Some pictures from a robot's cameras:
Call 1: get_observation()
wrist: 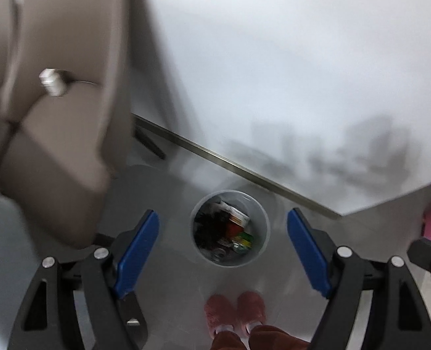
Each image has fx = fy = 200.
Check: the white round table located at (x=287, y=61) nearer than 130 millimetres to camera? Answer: nope
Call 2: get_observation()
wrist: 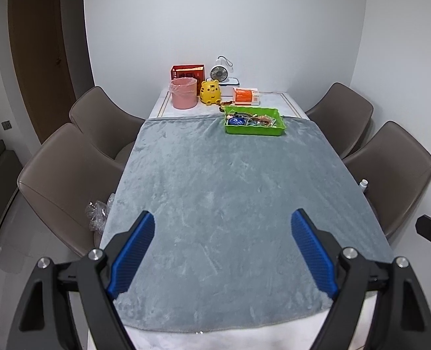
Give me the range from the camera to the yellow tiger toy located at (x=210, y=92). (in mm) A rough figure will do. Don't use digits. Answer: nine hundred sixty-four millimetres
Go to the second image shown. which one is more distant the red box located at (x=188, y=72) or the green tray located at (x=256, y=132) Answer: the red box
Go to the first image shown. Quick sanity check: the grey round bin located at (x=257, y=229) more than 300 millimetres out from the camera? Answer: yep
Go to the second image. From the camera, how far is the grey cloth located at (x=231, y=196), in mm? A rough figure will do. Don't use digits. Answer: five hundred seventy millimetres
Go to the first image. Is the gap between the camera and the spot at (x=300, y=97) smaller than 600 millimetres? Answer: yep
